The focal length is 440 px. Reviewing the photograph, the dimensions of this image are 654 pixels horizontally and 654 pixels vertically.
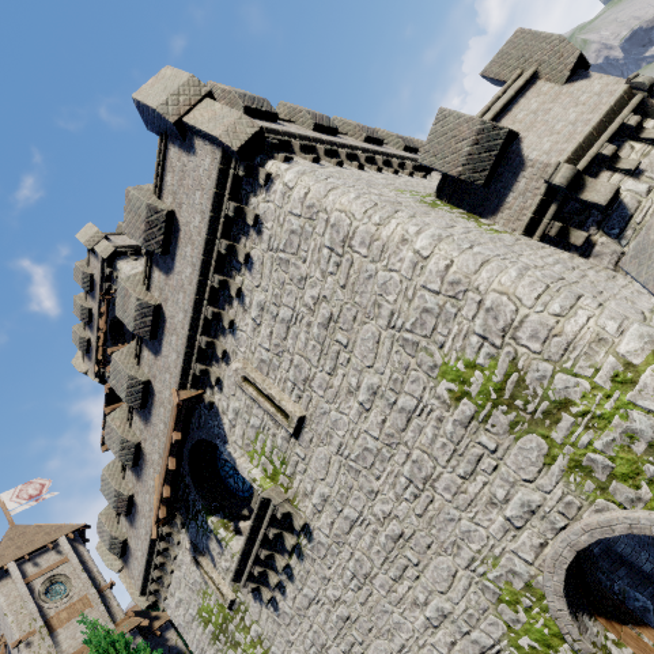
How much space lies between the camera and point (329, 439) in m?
10.5

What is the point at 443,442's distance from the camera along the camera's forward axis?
860 centimetres

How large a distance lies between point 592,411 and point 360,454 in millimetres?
4778

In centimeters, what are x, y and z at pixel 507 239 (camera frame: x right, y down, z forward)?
(393, -190, 980)

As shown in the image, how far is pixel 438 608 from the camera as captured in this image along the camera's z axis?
940 centimetres

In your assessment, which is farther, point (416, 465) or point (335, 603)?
point (335, 603)

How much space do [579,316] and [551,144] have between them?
5775 mm

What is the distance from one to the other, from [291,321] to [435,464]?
4541mm

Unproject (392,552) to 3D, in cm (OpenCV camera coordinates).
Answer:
(146, 515, 992)

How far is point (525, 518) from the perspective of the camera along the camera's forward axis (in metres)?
7.87

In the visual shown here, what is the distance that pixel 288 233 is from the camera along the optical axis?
397 inches

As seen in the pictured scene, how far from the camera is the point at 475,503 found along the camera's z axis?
27.6ft

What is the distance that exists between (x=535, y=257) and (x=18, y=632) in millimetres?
36502

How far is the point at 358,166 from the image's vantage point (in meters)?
12.5

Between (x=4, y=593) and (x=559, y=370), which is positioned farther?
(x=4, y=593)

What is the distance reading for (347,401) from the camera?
992 centimetres

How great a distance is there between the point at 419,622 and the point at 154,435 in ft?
33.9

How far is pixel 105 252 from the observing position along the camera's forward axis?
26418 millimetres

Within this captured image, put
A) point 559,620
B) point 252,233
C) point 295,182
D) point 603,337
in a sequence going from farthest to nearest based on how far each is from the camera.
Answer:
point 252,233
point 295,182
point 559,620
point 603,337

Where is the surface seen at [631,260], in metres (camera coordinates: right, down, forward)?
(3.72, -0.81, 5.58)

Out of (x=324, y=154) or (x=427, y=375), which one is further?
(x=324, y=154)

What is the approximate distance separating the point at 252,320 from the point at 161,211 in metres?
4.00

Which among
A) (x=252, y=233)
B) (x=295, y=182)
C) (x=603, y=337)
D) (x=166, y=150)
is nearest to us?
(x=603, y=337)
